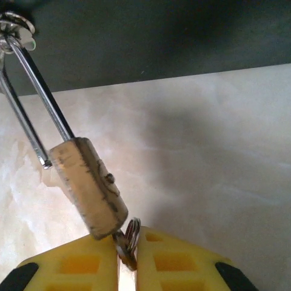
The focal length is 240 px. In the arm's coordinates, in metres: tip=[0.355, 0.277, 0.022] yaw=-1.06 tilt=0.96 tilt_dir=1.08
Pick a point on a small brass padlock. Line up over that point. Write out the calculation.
Small brass padlock: at (89, 188)
Where the gripper would land: (141, 237)
Gap right in the picture ≈ 0.015 m, after correcting for the viewing angle (in raw pixels, the point is left of the landing spot)
Gap up in the picture ≈ 0.013 m
Picture right, in the arm's axes = (cos(yaw), sin(yaw)) = (cos(-1.06), sin(-1.06)) = (0.489, -0.872)
Picture up, in the arm's axes = (-sin(yaw), cos(yaw)) = (0.872, 0.489)
Move = gap right * picture right + gap up * picture up = 0.015 * (0.489, -0.872) + 0.013 * (0.872, 0.489) = (0.019, -0.007) m
Goal = tip + move = (0.355, 0.277) + (0.019, -0.007) = (0.374, 0.270) m
Distance to move = sqrt(0.019^2 + (-0.007)^2) = 0.02025 m
Lined up before the move (within 0.02 m)? 0.02025 >= 0.02, so no
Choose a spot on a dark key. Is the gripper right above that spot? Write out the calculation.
Dark key: at (126, 245)
Where the gripper would land: (141, 237)
Gap right in the picture ≈ 0.009 m, after correcting for the viewing angle (in raw pixels, the point is left of the landing spot)
Gap up in the picture ≈ -0.002 m
Picture right, in the arm's axes = (cos(yaw), sin(yaw)) = (cos(-1.06), sin(-1.06)) = (0.489, -0.872)
Picture up, in the arm's axes = (-sin(yaw), cos(yaw)) = (0.872, 0.489)
Move = gap right * picture right + gap up * picture up = 0.009 * (0.489, -0.872) + (-0.002) * (0.872, 0.489) = (0.003, -0.009) m
Goal = tip + move = (0.355, 0.277) + (0.003, -0.009) = (0.358, 0.268) m
Distance to move = sqrt(0.003^2 + (-0.009)^2) = 0.009 m
Lined up (within 0.02 m)? 0.009 < 0.02, so yes
